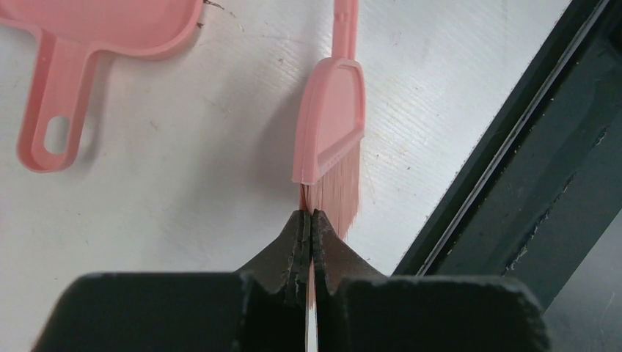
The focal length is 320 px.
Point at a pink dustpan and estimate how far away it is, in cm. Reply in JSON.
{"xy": [138, 28], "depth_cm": 21.6}
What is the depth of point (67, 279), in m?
0.242
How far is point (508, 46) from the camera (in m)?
0.257
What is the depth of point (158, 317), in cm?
3.1
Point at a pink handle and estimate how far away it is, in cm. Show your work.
Location: (63, 73)
Edge pixels: (42, 172), (70, 41)
Size in the image = sqrt((70 - 42)**2 + (172 - 41)**2) = 134 px
True size ~ 8.2 cm
Depth = focal length * true size / size in the image = 320 * 8.2 / 134 = 19.6 cm
